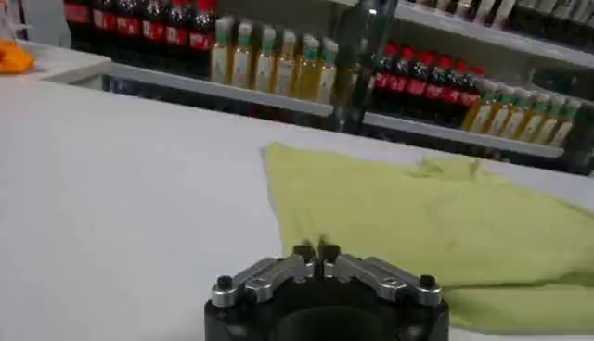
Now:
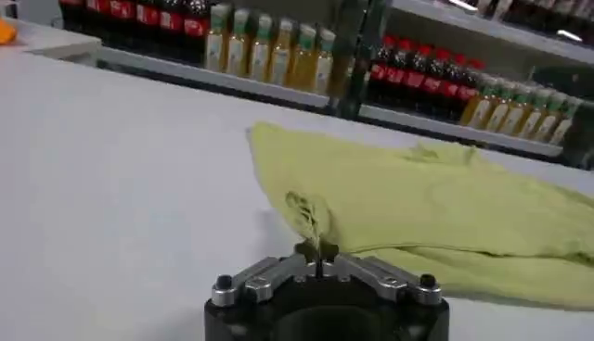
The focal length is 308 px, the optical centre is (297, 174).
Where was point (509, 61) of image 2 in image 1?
[509, 65]
